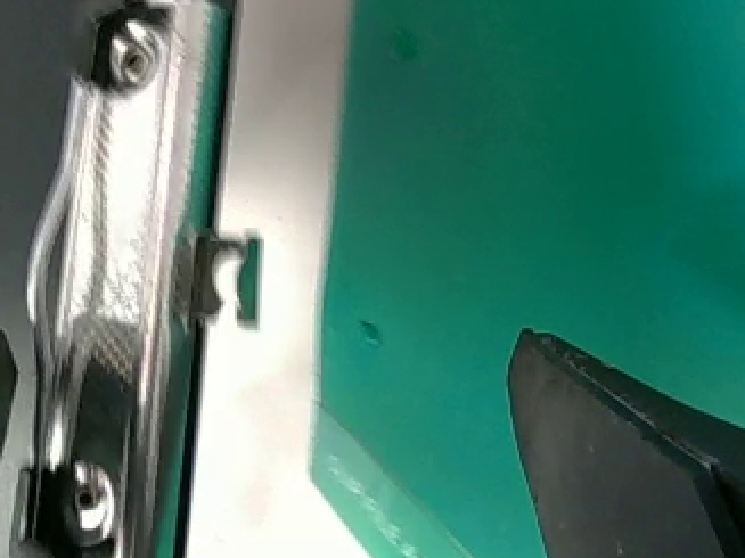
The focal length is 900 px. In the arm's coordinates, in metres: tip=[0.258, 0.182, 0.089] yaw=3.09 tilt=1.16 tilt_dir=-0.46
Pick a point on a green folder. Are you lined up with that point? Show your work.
Green folder: pixel (670, 78)
Going straight down, the gripper lands at: (256, 349)
Gap right in the picture: about 0.002 m
Gap up in the picture: about 0.035 m
Picture right, in the arm's axes = (cos(yaw), sin(yaw)) = (cos(3.09), sin(3.09)) = (-0.999, 0.052)
Picture up, in the arm's axes = (-sin(yaw), cos(yaw)) = (-0.052, -0.999)
Move = gap right * picture right + gap up * picture up = 0.002 * (-0.999, 0.052) + 0.035 * (-0.052, -0.999) = (-0.004, -0.035) m
Target = tip + move = (0.258, 0.182) + (-0.004, -0.035) = (0.254, 0.147) m
Length of the move = sqrt((-0.004)^2 + (-0.035)^2) = 0.035 m
Lined up (within 0.02 m)? 0.035 >= 0.02, so no
